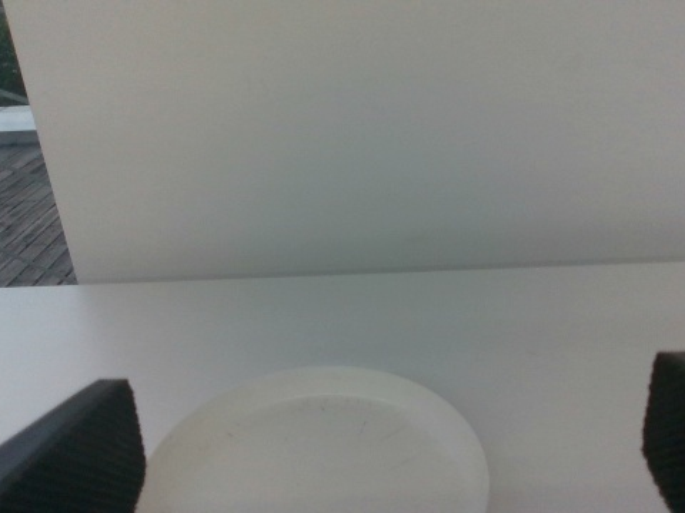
<question>Compared with pixel (266,478), is pixel (221,255) farther from the camera? (Y/N)</question>
<answer>Y.</answer>
<question>distance camera the cream bowl at pixel (324,442)
Measure in cm.</question>
<answer>38.6 centimeters.</answer>
<question>I need to know which of pixel (230,361) and pixel (194,89) is farther from the camera.</question>
<answer>Pixel (194,89).</answer>
<question>What's the range from the camera to pixel (256,218)? Measure in cm.</question>
<answer>61.8 centimeters.</answer>
<question>Find the distance between pixel (223,399) and the camera. Measure in cm.</question>
<answer>40.9 centimeters.</answer>
